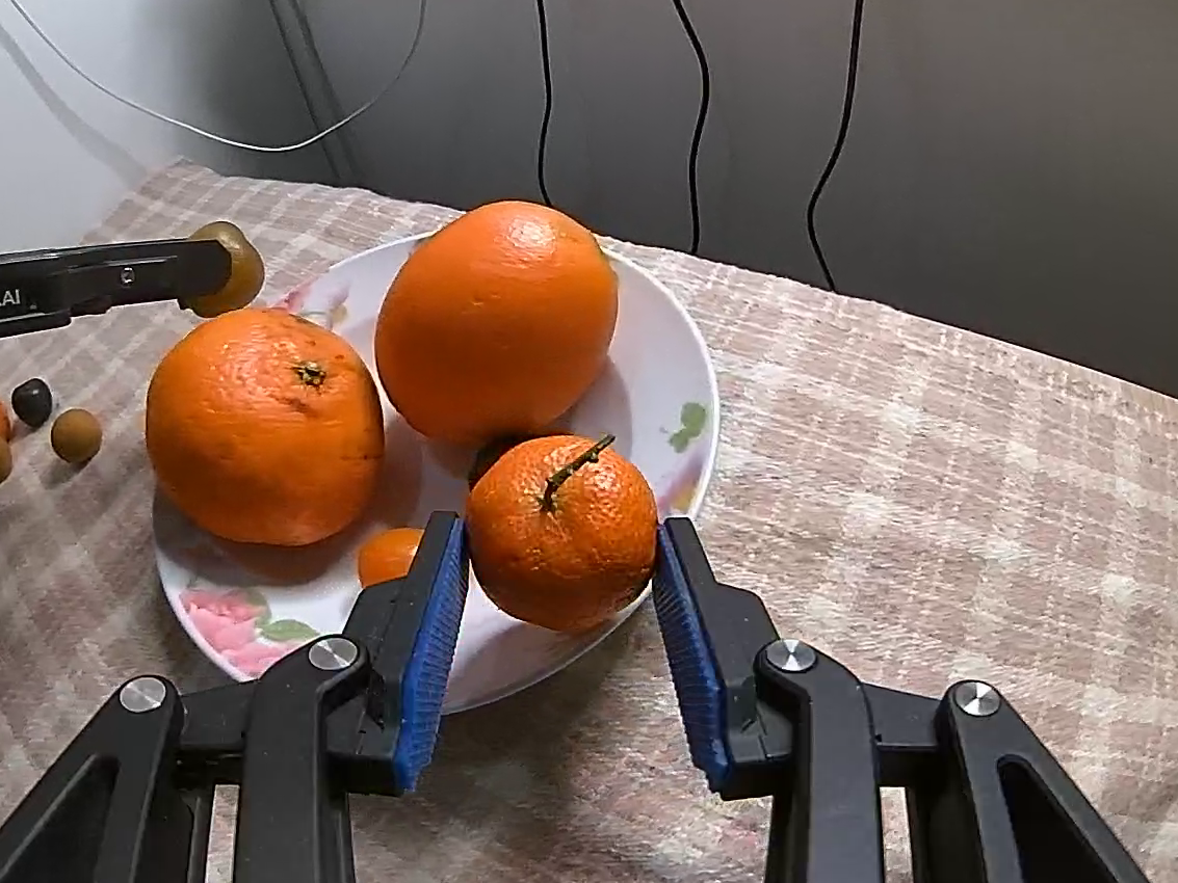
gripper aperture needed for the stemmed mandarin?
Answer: about 0.034 m
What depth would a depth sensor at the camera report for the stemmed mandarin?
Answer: about 0.105 m
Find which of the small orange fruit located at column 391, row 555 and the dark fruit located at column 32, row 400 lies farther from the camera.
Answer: the dark fruit
